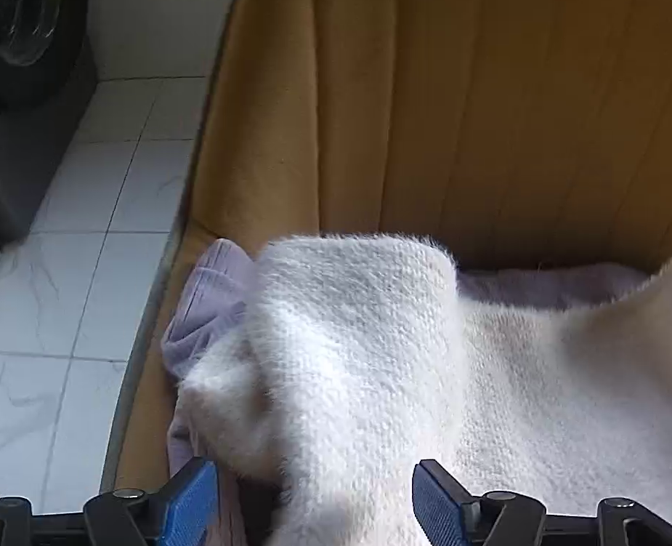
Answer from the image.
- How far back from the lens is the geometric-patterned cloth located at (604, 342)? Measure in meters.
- Not in the image
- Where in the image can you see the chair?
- (492, 81)
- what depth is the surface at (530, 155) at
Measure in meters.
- ~0.342 meters
